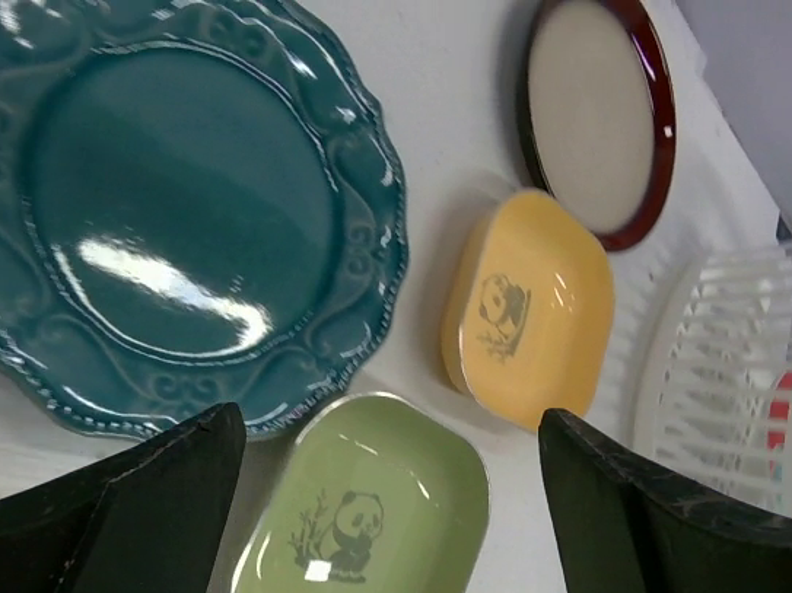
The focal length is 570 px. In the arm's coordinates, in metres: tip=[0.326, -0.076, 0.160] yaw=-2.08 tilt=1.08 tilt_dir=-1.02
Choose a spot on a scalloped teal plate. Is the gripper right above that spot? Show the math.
Scalloped teal plate: at (181, 241)
Spot straight below the gripper: (196, 393)
Gap right in the picture: about -0.004 m
Gap up in the picture: about 0.065 m
Picture right, in the arm's axes = (cos(yaw), sin(yaw)) = (cos(-2.08), sin(-2.08)) = (-0.487, -0.873)
Picture up, in the arm's axes = (-sin(yaw), cos(yaw)) = (0.873, -0.487)
Move = gap right * picture right + gap up * picture up = -0.004 * (-0.487, -0.873) + 0.065 * (0.873, -0.487) = (0.059, -0.028) m
New position = tip + move = (0.326, -0.076) + (0.059, -0.028) = (0.385, -0.104) m
Distance to move = sqrt(0.059^2 + (-0.028)^2) = 0.065 m
Lined up (within 0.02 m)? 0.065 >= 0.02, so no
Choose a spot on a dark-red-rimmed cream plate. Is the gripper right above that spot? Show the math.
Dark-red-rimmed cream plate: at (597, 117)
Spot straight below the gripper: (196, 393)
Gap right in the picture: about 0.312 m
Gap up in the picture: about 0.200 m
Picture right, in the arm's axes = (cos(yaw), sin(yaw)) = (cos(-2.08), sin(-2.08)) = (-0.487, -0.873)
Picture up, in the arm's axes = (-sin(yaw), cos(yaw)) = (0.873, -0.487)
Move = gap right * picture right + gap up * picture up = 0.312 * (-0.487, -0.873) + 0.200 * (0.873, -0.487) = (0.023, -0.370) m
New position = tip + move = (0.326, -0.076) + (0.023, -0.370) = (0.349, -0.446) m
Distance to move = sqrt(0.023^2 + (-0.370)^2) = 0.371 m
Lined up (within 0.02 m)? 0.371 >= 0.02, so no
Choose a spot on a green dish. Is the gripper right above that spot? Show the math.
Green dish: at (356, 564)
Spot straight below the gripper: (196, 393)
Gap right in the picture: about 0.095 m
Gap up in the picture: about -0.100 m
Picture right, in the arm's axes = (cos(yaw), sin(yaw)) = (cos(-2.08), sin(-2.08)) = (-0.487, -0.873)
Picture up, in the arm's axes = (-sin(yaw), cos(yaw)) = (0.873, -0.487)
Move = gap right * picture right + gap up * picture up = 0.095 * (-0.487, -0.873) + (-0.100) * (0.873, -0.487) = (-0.134, -0.034) m
New position = tip + move = (0.326, -0.076) + (-0.134, -0.034) = (0.192, -0.110) m
Distance to move = sqrt((-0.134)^2 + (-0.034)^2) = 0.138 m
Lined up (within 0.02 m)? 0.138 >= 0.02, so no
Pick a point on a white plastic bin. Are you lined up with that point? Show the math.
White plastic bin: at (765, 328)
Spot straight below the gripper: (196, 393)
Gap right in the picture: about 0.420 m
Gap up in the picture: about 0.037 m
Picture right, in the arm's axes = (cos(yaw), sin(yaw)) = (cos(-2.08), sin(-2.08)) = (-0.487, -0.873)
Picture up, in the arm's axes = (-sin(yaw), cos(yaw)) = (0.873, -0.487)
Move = gap right * picture right + gap up * picture up = 0.420 * (-0.487, -0.873) + 0.037 * (0.873, -0.487) = (-0.172, -0.385) m
New position = tip + move = (0.326, -0.076) + (-0.172, -0.385) = (0.154, -0.461) m
Distance to move = sqrt((-0.172)^2 + (-0.385)^2) = 0.422 m
Lined up (within 0.02 m)? 0.422 >= 0.02, so no
